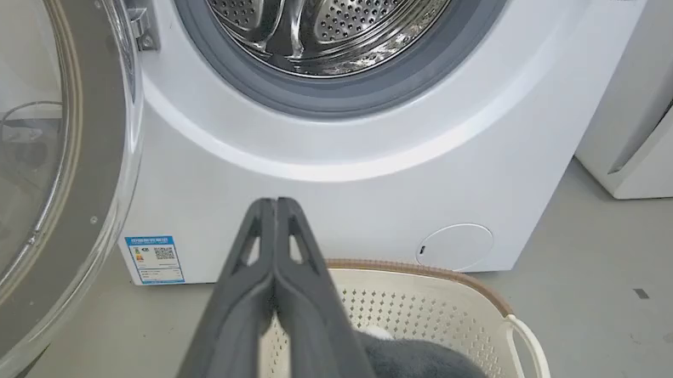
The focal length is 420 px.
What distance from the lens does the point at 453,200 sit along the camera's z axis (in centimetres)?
58.4

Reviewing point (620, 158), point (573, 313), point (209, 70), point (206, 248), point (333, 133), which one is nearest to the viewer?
point (209, 70)

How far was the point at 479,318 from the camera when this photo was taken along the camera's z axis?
1.710ft

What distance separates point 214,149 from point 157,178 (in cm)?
8.6

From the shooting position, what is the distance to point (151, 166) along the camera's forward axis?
48.2cm

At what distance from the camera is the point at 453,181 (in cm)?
56.1

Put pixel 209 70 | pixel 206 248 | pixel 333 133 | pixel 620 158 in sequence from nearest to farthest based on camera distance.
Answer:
pixel 209 70 → pixel 333 133 → pixel 206 248 → pixel 620 158

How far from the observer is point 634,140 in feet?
2.751

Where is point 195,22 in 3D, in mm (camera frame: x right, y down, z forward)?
(-144, -169, 404)

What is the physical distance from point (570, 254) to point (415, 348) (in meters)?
0.447

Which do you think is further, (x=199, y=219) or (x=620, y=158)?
(x=620, y=158)

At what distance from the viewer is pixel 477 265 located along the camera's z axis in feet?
2.253

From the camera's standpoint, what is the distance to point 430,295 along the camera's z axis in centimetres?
55.4

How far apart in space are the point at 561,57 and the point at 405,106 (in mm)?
168

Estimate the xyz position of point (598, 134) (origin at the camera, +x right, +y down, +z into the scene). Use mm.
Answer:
(537, -113, 918)

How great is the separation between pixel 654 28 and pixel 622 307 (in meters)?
0.479

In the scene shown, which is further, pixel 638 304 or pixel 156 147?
pixel 638 304

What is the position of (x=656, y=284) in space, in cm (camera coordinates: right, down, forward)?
(53.2, 16.1, 74.6)

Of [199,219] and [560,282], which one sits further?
[560,282]

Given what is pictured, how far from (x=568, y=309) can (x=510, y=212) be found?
8.50 inches

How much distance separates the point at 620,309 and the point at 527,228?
225 mm

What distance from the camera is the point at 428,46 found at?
1.592 ft

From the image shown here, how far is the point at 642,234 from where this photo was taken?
0.838 meters
